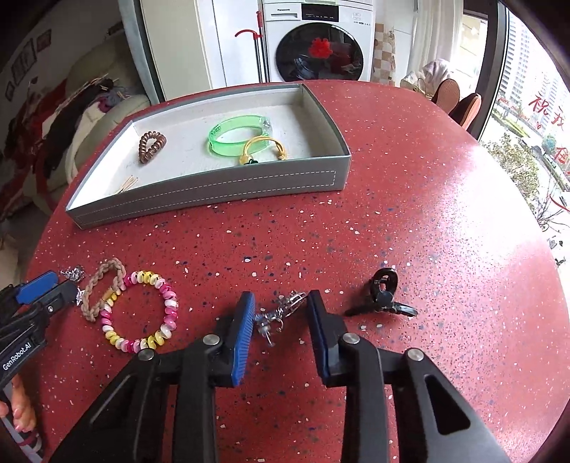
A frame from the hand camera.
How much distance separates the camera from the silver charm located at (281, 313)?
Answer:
Approximately 123 millimetres.
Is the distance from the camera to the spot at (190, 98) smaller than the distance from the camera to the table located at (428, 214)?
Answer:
No.
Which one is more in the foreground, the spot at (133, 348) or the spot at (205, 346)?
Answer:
The spot at (205, 346).
